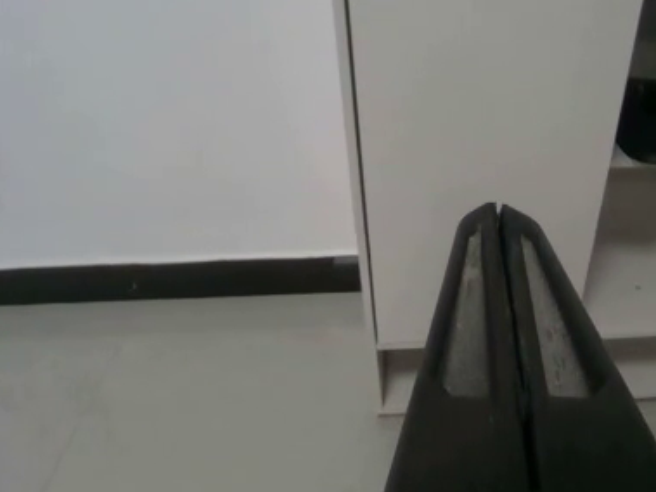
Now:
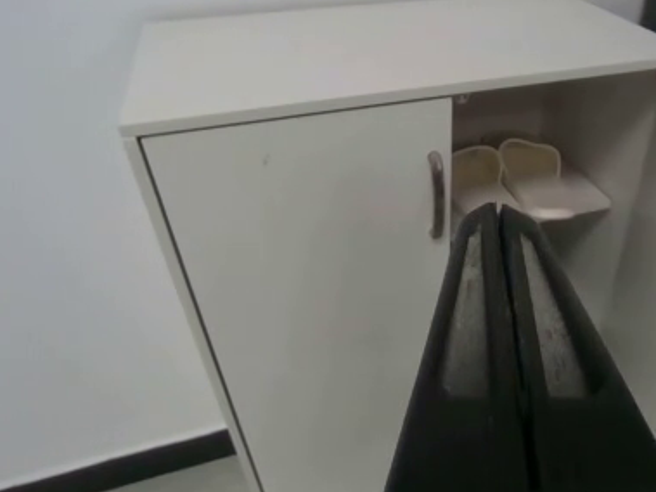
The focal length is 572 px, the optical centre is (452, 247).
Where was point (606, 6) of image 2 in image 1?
out of view
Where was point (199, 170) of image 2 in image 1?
out of view
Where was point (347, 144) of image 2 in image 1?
out of view
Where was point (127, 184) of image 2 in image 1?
out of view
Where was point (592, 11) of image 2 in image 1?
out of view
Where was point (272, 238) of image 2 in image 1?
out of view
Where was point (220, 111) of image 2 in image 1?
out of view
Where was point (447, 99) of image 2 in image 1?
out of view
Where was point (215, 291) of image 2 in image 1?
out of view
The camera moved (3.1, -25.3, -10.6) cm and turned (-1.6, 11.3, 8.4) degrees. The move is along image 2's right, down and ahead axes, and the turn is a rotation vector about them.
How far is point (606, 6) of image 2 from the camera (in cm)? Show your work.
Match in image 1: out of view, so can't triangulate
Depth by eye ≈ 69.6 cm
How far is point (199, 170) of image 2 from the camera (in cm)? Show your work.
Match in image 1: out of view, so can't triangulate
Depth by eye ≈ 37.4 cm
